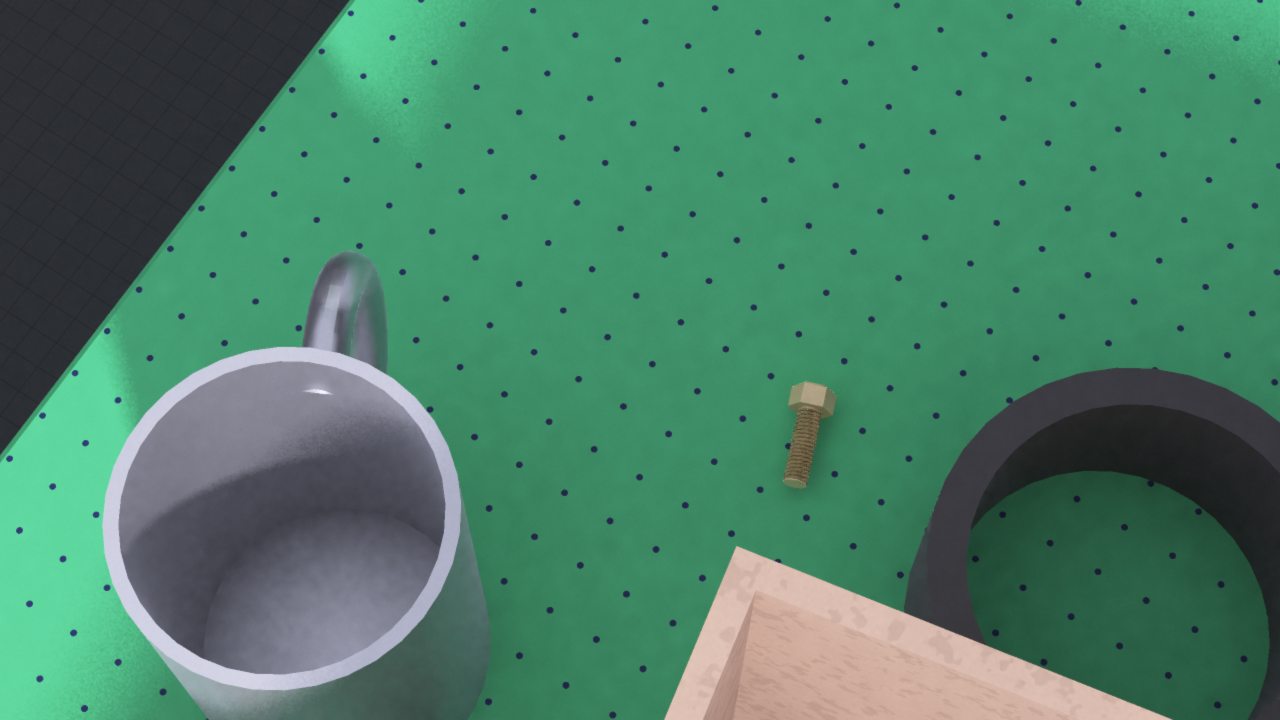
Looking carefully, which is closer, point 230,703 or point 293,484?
point 230,703

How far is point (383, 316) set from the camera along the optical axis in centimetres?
55.2

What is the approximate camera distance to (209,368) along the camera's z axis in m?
0.49

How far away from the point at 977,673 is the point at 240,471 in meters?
0.23

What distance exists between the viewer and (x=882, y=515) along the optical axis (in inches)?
23.06

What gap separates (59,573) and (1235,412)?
0.27 metres

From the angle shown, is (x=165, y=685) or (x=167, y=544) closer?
(x=167, y=544)

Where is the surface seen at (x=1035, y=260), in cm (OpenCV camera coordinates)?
(9.7, -2.4, 60.8)

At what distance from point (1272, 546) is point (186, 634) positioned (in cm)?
24.3

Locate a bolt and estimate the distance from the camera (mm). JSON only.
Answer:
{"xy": [806, 428], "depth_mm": 586}

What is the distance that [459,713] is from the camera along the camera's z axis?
0.56 meters

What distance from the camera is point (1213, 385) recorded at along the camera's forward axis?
0.55 m

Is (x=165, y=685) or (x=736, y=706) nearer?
(x=736, y=706)

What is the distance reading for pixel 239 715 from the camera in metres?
0.49

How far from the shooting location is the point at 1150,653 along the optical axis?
1.884 ft

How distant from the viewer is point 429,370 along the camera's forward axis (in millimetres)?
598

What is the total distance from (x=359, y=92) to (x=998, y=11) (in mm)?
163

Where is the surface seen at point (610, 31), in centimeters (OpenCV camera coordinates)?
(-0.7, -8.3, 62.9)
